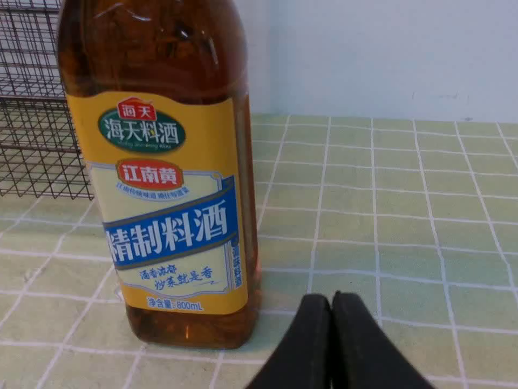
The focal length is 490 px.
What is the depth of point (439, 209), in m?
0.429
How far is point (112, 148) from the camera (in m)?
0.222
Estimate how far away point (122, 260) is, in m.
0.261
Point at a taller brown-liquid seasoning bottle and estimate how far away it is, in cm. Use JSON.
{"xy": [152, 54], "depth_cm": 19.8}
